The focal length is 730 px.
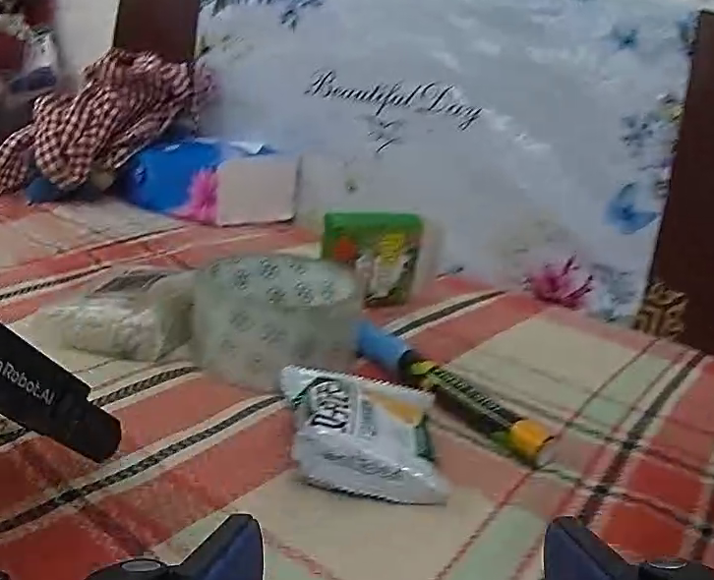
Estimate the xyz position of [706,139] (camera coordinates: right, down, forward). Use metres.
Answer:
(0.244, -0.111, 0.466)

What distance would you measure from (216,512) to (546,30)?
0.433 meters

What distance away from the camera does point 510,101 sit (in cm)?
54.5

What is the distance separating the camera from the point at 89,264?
483 mm

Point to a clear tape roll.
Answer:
(278, 322)

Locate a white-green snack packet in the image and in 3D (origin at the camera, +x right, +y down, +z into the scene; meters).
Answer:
(362, 434), at (0.002, 0.055, 0.273)

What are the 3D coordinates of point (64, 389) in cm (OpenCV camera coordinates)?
(-7.7, 2.5, 17.8)

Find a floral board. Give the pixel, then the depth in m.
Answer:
(453, 109), 0.573 m

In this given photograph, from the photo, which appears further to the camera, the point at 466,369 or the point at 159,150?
the point at 159,150

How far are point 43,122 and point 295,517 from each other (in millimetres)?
509

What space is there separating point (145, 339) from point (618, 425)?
24.5 centimetres

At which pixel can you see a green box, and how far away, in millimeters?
(380, 254), 456 millimeters

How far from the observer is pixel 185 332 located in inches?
14.83

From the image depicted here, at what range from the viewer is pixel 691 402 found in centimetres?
38.7

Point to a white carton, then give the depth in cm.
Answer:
(257,193), 63.9 cm

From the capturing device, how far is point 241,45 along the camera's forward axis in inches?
27.03

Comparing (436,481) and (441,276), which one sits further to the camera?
(441,276)

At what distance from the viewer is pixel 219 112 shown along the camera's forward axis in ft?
2.340

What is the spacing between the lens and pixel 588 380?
40.3 centimetres

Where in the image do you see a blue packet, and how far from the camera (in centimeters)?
(193, 178), 61.5 centimeters

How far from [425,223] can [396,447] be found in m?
0.218

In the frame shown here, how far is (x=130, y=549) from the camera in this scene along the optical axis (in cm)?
22.5

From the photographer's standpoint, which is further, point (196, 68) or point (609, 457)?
point (196, 68)
